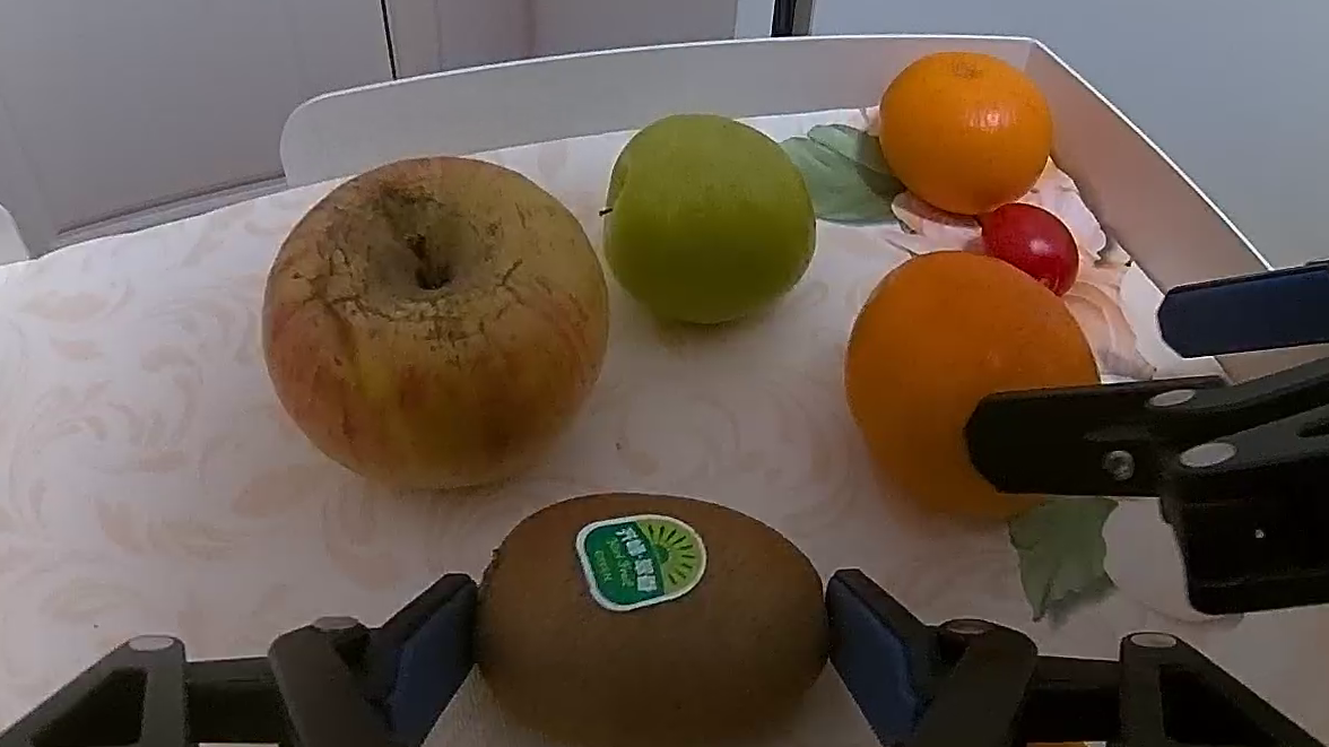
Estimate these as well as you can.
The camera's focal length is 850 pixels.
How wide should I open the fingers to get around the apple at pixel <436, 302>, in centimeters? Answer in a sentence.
Side to side, the width of the apple at pixel <436, 302> is about 6.8 centimeters.
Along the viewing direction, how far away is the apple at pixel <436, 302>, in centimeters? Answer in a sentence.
The camera is separated from the apple at pixel <436, 302> by 15.0 centimeters.
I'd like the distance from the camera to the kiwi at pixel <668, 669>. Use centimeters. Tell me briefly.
The kiwi at pixel <668, 669> sits 12.3 centimeters from the camera.
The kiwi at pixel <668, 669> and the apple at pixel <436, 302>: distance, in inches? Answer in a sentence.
The distance of the kiwi at pixel <668, 669> from the apple at pixel <436, 302> is about 3.0 inches.
